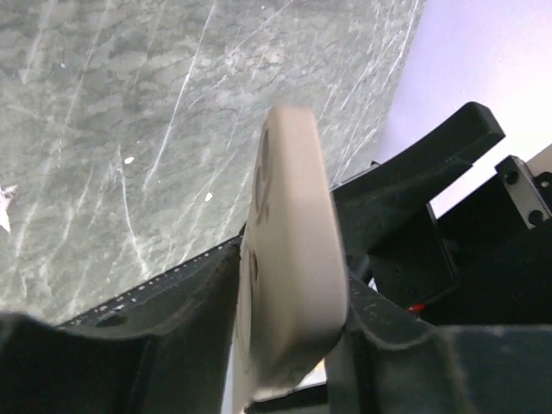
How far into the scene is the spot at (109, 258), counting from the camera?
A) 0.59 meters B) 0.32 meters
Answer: B)
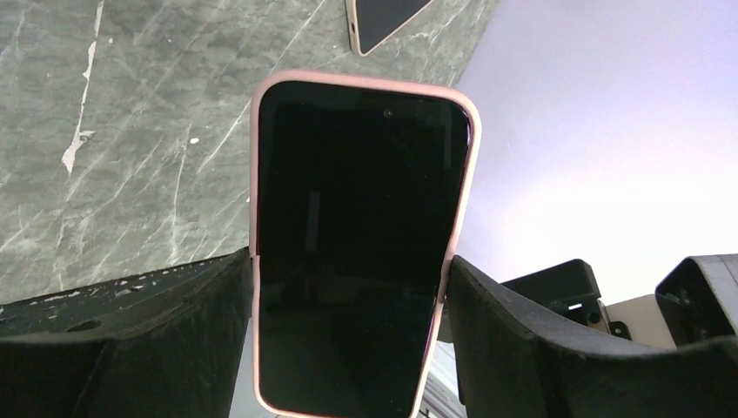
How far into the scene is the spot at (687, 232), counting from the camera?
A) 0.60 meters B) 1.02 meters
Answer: A)
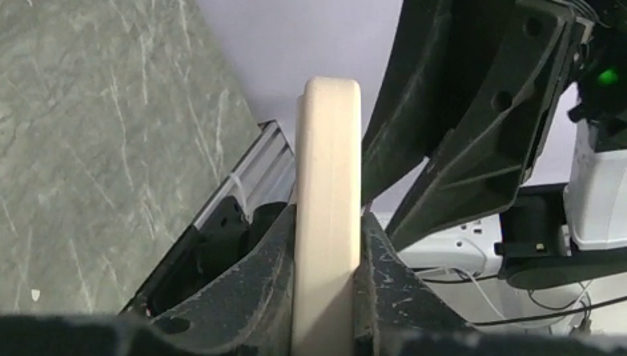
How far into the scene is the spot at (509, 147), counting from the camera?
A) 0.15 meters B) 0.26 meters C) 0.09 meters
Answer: B)
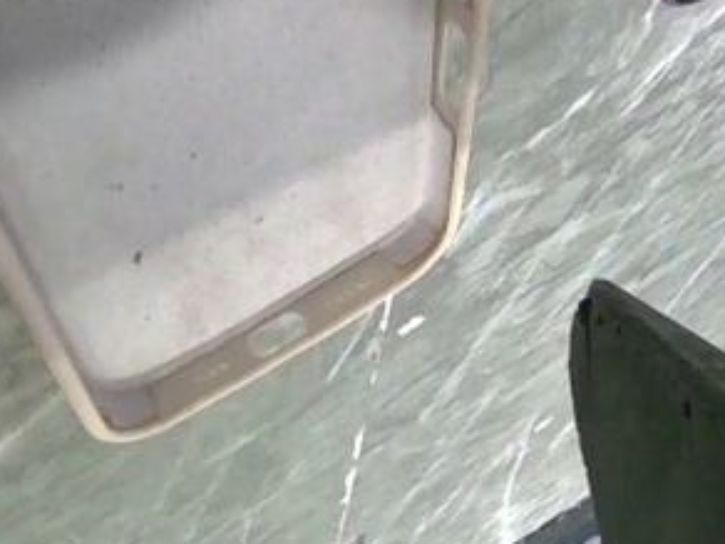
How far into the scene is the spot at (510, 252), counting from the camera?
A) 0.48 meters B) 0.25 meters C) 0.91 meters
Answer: B)
